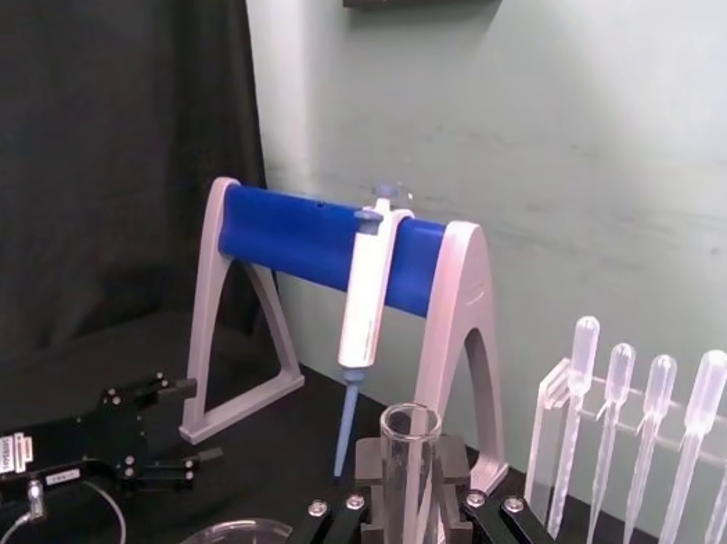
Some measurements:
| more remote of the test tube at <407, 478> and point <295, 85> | point <295, 85> |
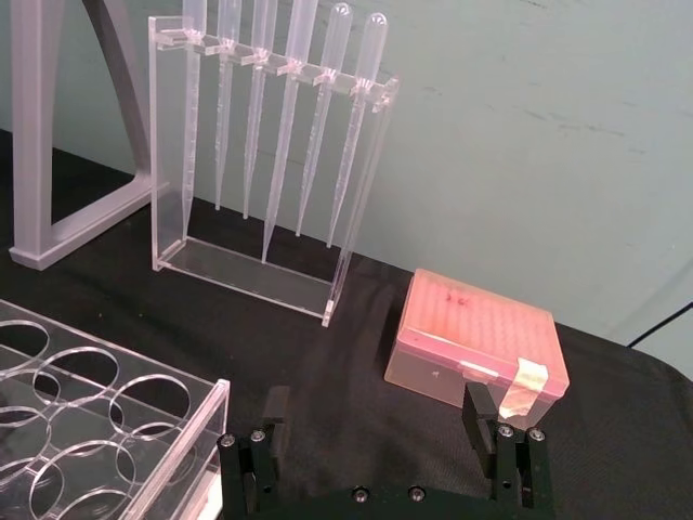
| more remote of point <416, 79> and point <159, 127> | point <416, 79> |
